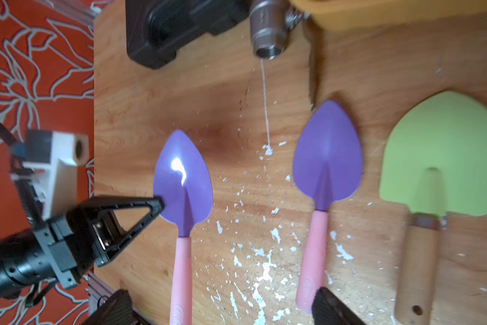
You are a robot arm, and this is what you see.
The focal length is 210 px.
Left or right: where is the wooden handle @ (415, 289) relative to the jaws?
right
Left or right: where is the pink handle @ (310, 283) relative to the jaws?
right
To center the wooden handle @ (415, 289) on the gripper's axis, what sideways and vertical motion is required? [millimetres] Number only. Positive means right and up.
161, -66
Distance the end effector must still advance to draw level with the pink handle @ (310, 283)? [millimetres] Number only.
92
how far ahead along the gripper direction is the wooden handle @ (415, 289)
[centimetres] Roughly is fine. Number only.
6
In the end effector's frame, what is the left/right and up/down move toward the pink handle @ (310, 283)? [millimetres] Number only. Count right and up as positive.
93, -102
